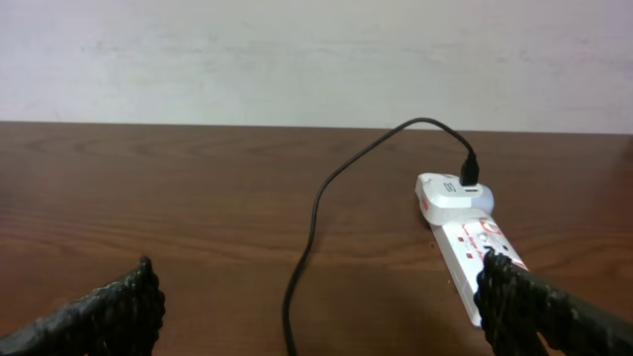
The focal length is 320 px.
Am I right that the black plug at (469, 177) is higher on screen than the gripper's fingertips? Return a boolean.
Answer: True
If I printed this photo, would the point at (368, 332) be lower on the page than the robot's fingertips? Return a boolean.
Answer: True
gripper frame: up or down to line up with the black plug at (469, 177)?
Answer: Down
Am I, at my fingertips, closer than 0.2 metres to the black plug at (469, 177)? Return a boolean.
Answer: False
